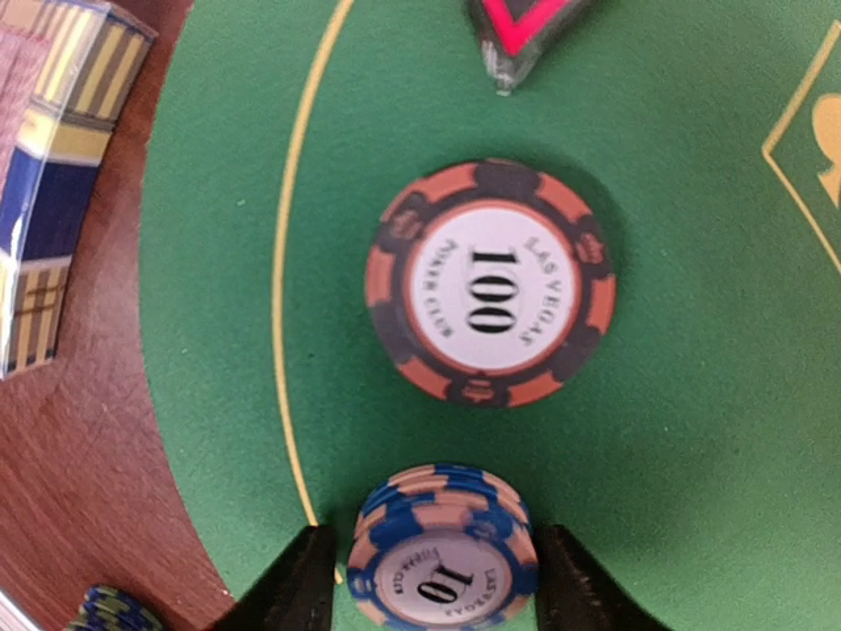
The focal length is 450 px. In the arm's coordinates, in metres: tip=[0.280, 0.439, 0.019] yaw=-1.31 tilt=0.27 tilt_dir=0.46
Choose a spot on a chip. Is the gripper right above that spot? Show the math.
Chip: at (492, 281)
Where the gripper would land: (434, 551)
Offset right in the picture ≈ 0.011 m
Offset up in the picture ≈ 0.061 m
Picture right, in the arm's axes = (cos(yaw), sin(yaw)) = (cos(-1.31), sin(-1.31)) = (0.258, -0.966)
Picture up, in the arm's axes = (-sin(yaw), cos(yaw)) = (0.966, 0.258)
Move = offset right · picture right + offset up · picture up = 0.011 · (0.258, -0.966) + 0.061 · (0.966, 0.258) = (0.062, 0.005) m
Goal = tip + move = (0.280, 0.439) + (0.062, 0.005) = (0.342, 0.444) m
Length of the move = √(0.062² + 0.005²) = 0.062 m
Lined up (within 0.02 m)? 0.062 ≥ 0.02, so no
